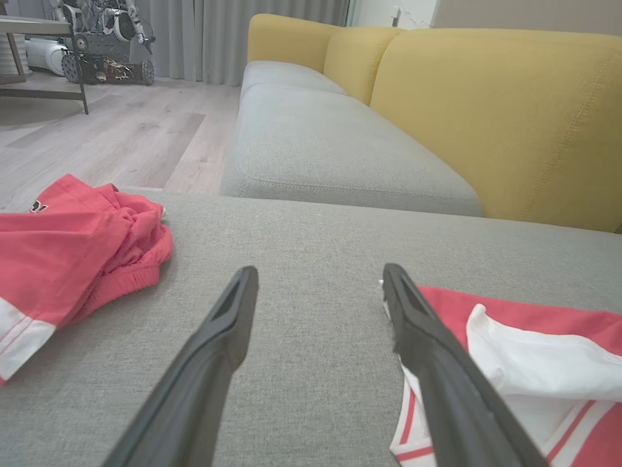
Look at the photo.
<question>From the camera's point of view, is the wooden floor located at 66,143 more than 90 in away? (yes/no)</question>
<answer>no</answer>
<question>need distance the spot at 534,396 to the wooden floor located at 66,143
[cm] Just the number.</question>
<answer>189.1</answer>
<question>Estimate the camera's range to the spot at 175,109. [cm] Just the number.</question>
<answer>225.8</answer>
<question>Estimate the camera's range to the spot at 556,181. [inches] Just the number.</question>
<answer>24.2</answer>
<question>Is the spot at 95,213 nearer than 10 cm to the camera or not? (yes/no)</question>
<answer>no</answer>
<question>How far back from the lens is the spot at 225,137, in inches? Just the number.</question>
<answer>74.5</answer>
